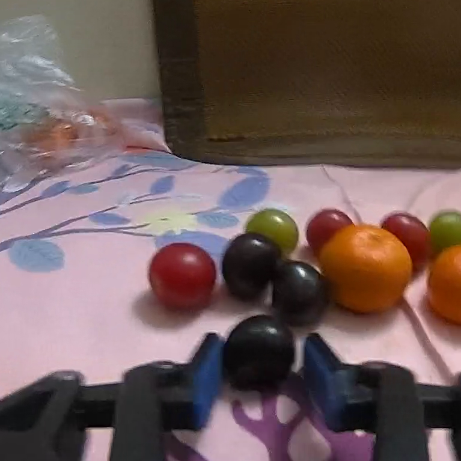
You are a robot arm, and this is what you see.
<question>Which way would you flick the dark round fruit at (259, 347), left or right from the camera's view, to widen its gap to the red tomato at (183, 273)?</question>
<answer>Right.</answer>
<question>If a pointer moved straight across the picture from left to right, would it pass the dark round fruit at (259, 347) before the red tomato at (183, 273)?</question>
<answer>No.</answer>
